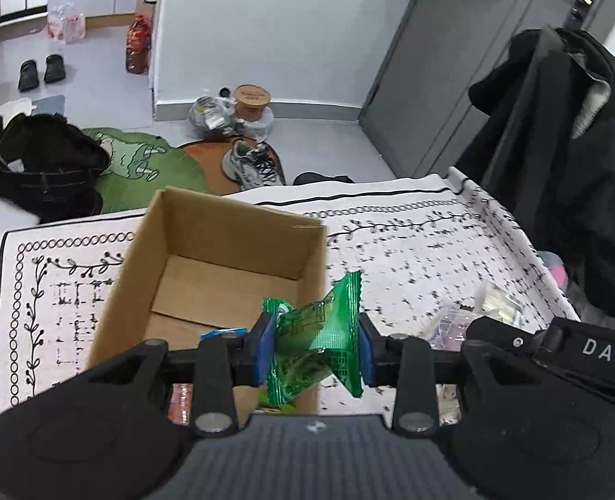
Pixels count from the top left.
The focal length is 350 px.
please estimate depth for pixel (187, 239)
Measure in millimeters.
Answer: It's roughly 330mm from the lens.
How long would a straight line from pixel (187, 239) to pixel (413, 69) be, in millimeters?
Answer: It's about 1245mm.
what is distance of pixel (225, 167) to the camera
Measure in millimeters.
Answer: Pixel (225, 167) sits about 1071mm away.
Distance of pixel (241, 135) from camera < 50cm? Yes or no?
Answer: no
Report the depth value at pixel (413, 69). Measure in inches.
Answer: I'd estimate 47in.
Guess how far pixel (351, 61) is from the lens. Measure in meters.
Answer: Roughly 1.29m.
